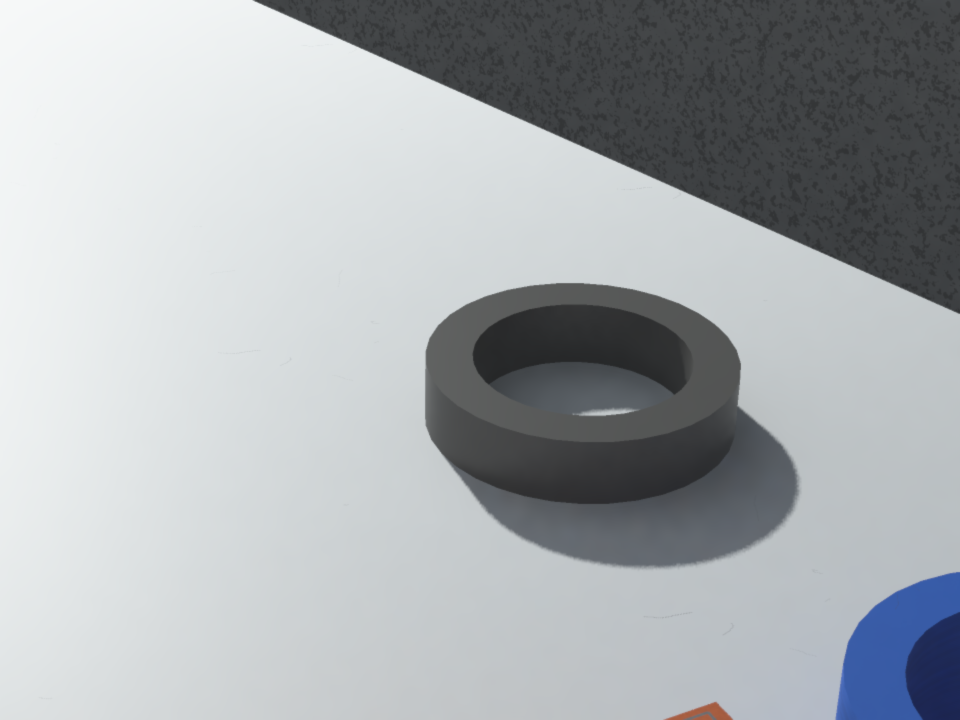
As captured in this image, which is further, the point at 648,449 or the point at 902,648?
the point at 648,449

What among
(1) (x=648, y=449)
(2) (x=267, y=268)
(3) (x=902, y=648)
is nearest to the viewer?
(3) (x=902, y=648)

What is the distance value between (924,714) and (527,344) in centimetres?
23.7

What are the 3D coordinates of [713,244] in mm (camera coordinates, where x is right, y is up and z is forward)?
(94, 47, 856)

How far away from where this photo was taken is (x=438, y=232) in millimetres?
860

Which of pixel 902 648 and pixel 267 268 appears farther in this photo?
pixel 267 268

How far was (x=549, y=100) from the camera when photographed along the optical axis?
1.319m

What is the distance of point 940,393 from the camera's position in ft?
2.489

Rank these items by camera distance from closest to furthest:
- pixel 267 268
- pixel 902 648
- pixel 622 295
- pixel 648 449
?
1. pixel 902 648
2. pixel 648 449
3. pixel 622 295
4. pixel 267 268

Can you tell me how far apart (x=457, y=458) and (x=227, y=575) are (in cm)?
9.5

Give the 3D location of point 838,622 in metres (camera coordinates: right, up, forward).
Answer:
(0.109, -0.079, 0.640)

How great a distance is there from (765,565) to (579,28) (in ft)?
2.191

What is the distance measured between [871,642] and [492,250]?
33.2 cm

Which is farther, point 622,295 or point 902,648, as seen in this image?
point 622,295

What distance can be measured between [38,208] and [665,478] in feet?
1.036

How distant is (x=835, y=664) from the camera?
0.623 m

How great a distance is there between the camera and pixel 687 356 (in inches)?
28.99

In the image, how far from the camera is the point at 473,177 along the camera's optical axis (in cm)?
90.5

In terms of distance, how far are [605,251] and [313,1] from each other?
668 mm

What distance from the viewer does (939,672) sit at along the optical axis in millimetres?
572

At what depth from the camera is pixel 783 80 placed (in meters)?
1.172

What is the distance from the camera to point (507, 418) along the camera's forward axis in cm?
69.2

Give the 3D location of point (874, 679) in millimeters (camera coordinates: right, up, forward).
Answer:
(100, -81, 539)
